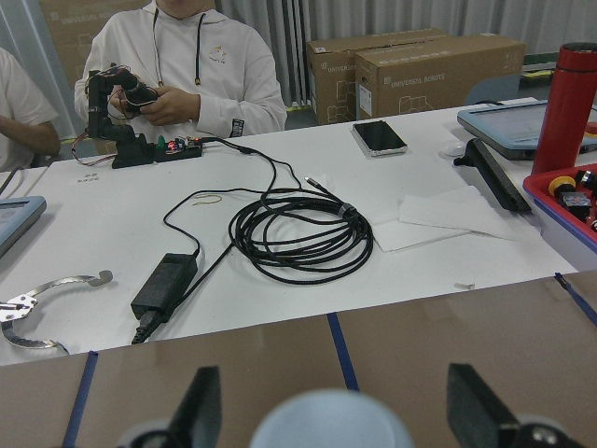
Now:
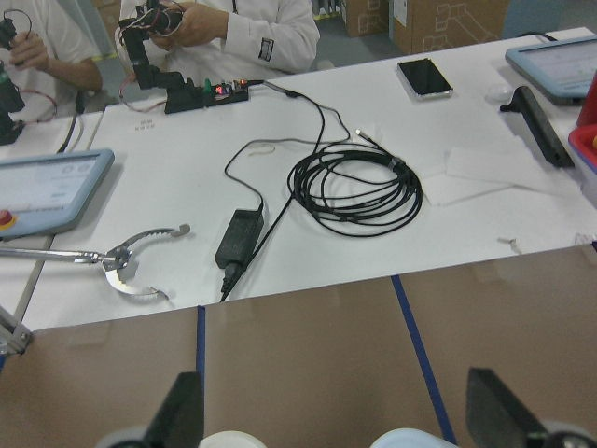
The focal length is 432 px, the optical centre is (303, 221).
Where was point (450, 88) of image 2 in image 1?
[404, 145]
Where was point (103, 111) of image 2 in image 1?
[48, 165]
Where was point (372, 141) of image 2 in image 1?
[321, 187]
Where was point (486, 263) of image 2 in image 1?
[437, 298]
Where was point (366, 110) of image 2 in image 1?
[319, 164]
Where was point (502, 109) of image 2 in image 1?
[456, 163]
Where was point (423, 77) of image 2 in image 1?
[377, 135]
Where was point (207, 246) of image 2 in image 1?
[128, 295]
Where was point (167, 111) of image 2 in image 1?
[115, 165]
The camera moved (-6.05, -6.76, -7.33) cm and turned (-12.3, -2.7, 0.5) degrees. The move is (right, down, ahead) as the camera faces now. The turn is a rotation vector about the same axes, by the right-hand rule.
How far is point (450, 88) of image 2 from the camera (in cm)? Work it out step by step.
Match in image 1: (404, 145)
Lens distortion: small
Corrected for the turn = (404, 145) rotated by (12.3, 2.7, -0.5) degrees = (432, 41)
Parallax in y = 41 - 88 = -47 px
Pixels from centre = 41 - 221 = -180 px
Depth = (focal length · move down - pixels from centre · move ahead) / parallax = (432 · (-6.76) - (-180) · (-7.33)) / (-47) = (-2920.32 - 1319.4) / (-47) = -4239.72 / (-47) = 90.2 cm
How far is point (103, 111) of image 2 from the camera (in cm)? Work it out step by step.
Match in image 1: (48, 165)
Lens distortion: small
Corrected for the turn = (48, 165) rotated by (12.3, 2.7, -0.5) degrees = (62, 72)
Parallax in x = 62 - 103 = -41 px
Pixels from centre = 62 - 303 = -241 px
Depth = (focal length · move right - pixels from centre · move ahead) / parallax = (432 · (-6.05) - (-241) · (-7.33)) / (-41) = (-2613.6 - 1766.53) / (-41) = -4380.13 / (-41) = 106.8 cm
